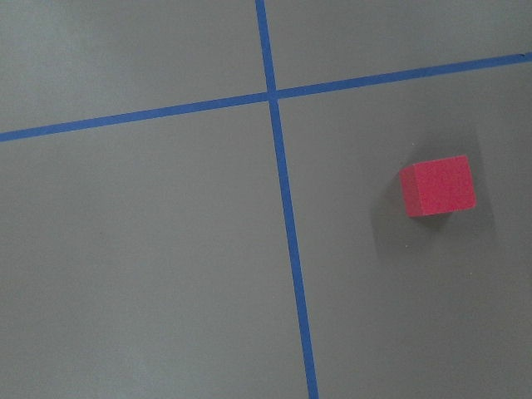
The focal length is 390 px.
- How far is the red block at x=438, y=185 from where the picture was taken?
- 353 mm
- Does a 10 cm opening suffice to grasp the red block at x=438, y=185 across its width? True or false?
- true
